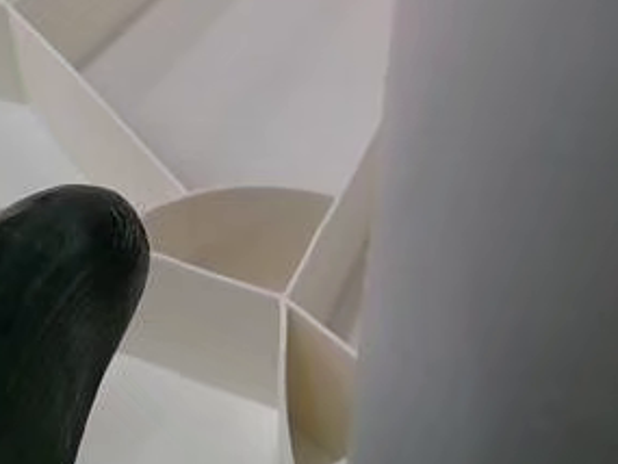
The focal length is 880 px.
Depth estimate for the spot at pixel (x=261, y=443), please. No need to be exact.
14 cm
What distance is there between the spot at pixel (x=113, y=330) and the spot at pixel (x=280, y=1)? No need to be exact.
22 cm
What is the depth value of the spot at pixel (x=584, y=328)? No need to be exact.
5 cm
